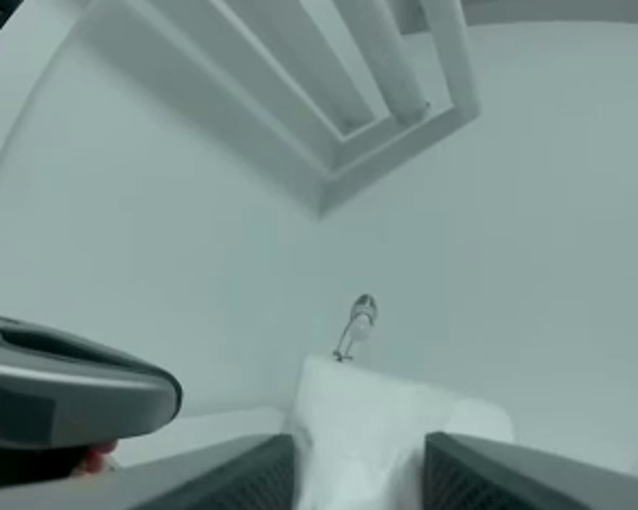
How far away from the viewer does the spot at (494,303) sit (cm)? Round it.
80 cm
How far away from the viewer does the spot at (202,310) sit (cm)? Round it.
84 cm
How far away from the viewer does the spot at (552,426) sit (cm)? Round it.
63 cm
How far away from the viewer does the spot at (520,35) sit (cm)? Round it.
100 cm
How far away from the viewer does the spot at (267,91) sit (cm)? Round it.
98 cm
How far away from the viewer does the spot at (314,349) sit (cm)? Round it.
106 cm
